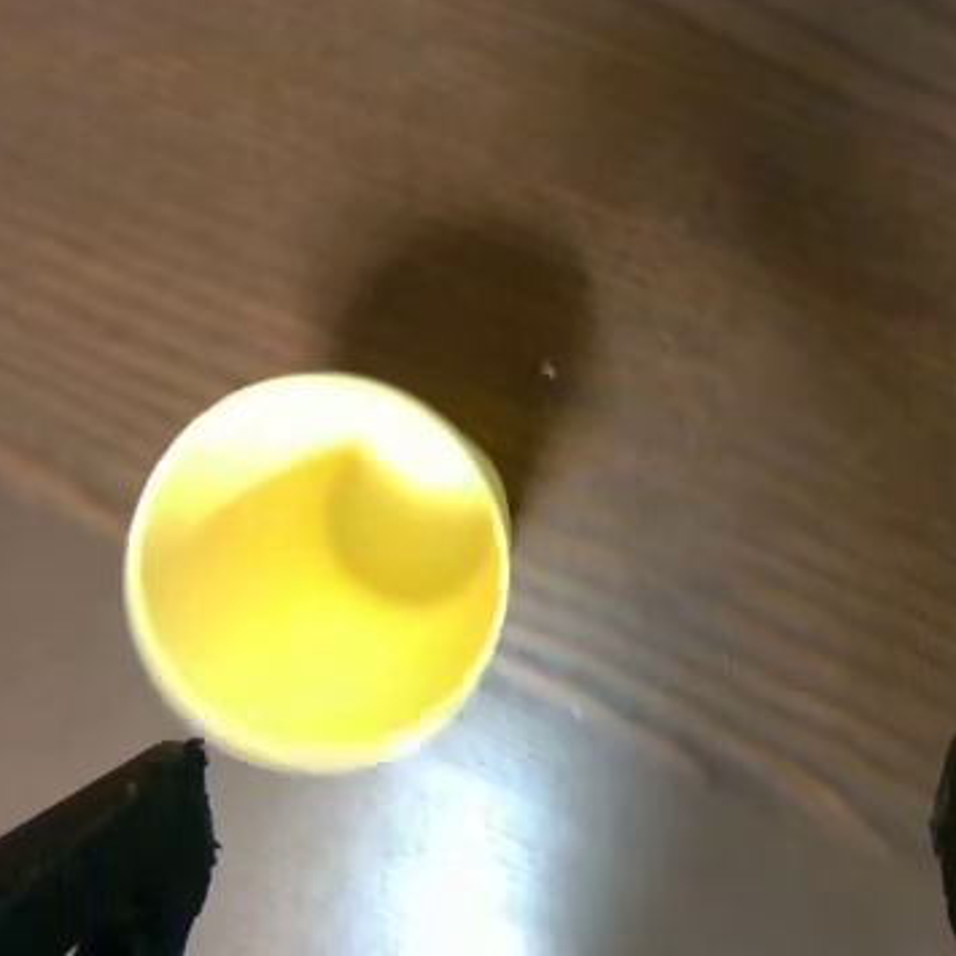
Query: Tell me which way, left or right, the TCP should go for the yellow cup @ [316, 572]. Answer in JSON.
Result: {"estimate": "left"}
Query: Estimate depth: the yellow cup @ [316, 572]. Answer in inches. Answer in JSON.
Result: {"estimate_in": 9.8}
